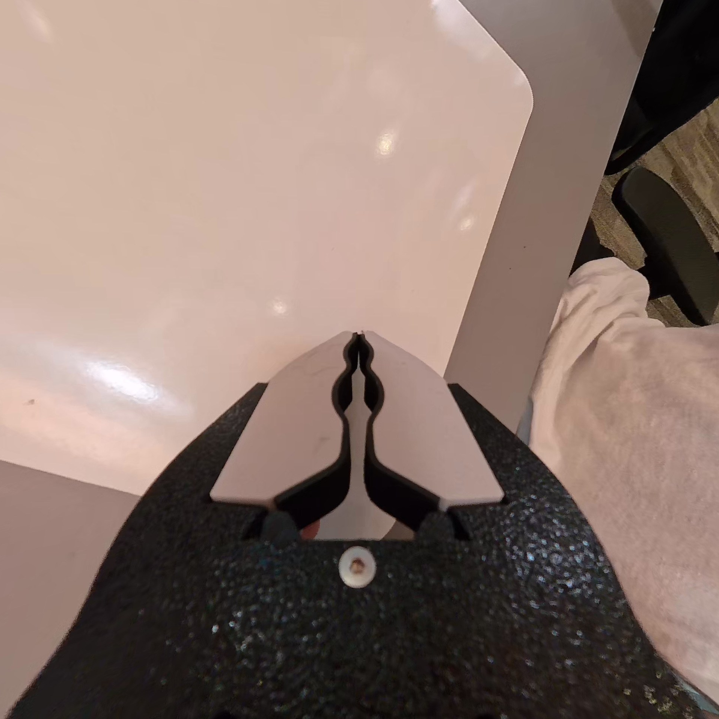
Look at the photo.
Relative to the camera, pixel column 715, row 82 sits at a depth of 663 mm.
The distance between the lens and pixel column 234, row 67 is 137 mm.
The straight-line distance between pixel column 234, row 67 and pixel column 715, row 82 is 1096 mm.
